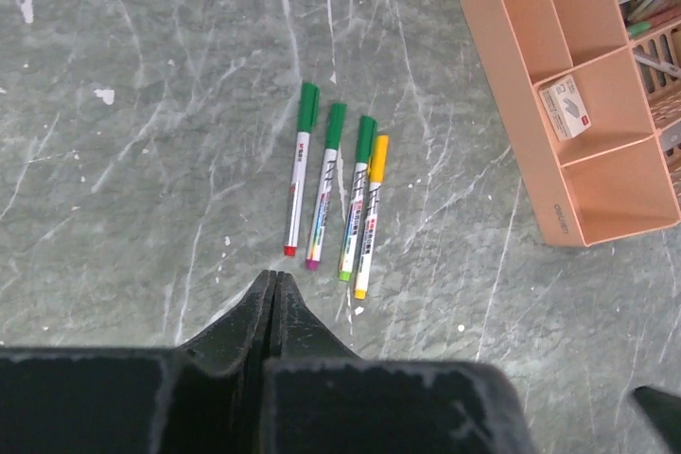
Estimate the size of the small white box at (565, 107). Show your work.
Physical span ≈ 5.5 cm
Edge pixels: (555, 82), (577, 135)
Span in pixels = √((577 − 555)² + (135 − 82)²) = 57 px
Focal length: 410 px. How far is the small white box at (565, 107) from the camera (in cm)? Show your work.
Depth = focal length × physical span / span in pixels = 410 × 5.5 / 57 = 39.6 cm
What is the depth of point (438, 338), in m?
0.381
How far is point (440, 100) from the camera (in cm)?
38.5
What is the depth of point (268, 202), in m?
0.328
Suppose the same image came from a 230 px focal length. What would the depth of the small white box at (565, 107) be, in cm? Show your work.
Depth = focal length × physical span / span in pixels = 230 × 5.5 / 57 = 22.2 cm
